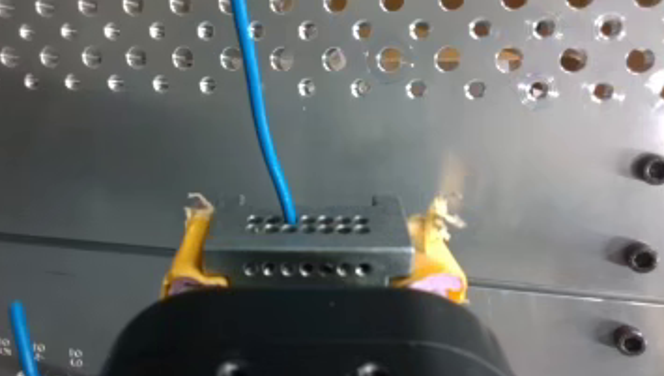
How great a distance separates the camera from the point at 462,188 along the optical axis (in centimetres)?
20.6

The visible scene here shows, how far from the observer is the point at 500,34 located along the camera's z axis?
19.4 centimetres

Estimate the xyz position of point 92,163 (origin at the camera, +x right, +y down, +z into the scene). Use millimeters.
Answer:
(-102, -10, 235)

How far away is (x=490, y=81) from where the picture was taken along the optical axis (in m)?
0.20

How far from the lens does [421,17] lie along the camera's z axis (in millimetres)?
197

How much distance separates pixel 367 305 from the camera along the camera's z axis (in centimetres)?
8.4

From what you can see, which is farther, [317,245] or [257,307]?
[317,245]

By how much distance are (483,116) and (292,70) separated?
0.07 metres

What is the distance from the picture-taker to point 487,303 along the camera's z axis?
0.21m

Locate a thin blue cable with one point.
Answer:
(257, 107)

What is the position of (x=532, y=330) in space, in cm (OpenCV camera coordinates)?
(7.4, 5.3, 21.1)

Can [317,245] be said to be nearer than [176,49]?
Yes

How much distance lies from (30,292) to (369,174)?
0.17 m

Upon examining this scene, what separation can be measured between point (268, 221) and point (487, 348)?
58 millimetres

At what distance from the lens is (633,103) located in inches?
7.48

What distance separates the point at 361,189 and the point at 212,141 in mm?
63

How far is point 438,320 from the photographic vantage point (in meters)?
0.08

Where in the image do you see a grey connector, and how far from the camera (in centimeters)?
(303,227), 12.1 centimeters

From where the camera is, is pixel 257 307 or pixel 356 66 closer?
pixel 257 307
